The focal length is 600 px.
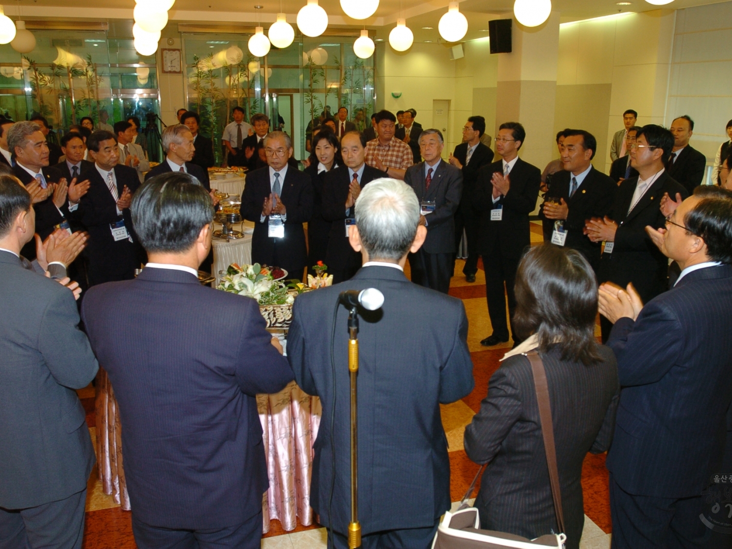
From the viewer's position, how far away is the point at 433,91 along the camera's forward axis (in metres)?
14.8

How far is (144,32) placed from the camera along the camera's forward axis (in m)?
9.12

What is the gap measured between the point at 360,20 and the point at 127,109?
5.58m

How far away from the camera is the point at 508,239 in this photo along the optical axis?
188 inches

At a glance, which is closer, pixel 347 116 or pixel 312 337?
pixel 312 337

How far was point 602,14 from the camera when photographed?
394 inches

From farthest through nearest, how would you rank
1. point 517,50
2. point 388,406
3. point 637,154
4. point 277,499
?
point 517,50, point 637,154, point 277,499, point 388,406

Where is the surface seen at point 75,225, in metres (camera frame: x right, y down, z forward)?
(-2.18, -0.37, 4.52)

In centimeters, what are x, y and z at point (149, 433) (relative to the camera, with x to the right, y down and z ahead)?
(-61, 44, 169)

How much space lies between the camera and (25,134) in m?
4.06

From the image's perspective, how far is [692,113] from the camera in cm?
923

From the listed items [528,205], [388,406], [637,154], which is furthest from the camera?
[528,205]

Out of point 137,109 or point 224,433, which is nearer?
point 224,433

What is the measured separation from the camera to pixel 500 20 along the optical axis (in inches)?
361

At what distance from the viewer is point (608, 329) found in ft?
13.8

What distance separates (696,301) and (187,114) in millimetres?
8777

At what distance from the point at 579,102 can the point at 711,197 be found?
33.4ft

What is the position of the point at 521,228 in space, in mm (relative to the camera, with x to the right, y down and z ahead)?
(1231, -366, 4749)

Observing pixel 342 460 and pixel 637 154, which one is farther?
pixel 637 154

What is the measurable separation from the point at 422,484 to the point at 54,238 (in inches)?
67.9

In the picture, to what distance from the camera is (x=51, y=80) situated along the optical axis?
1314cm

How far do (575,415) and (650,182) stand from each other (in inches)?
102

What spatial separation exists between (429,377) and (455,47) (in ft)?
45.9
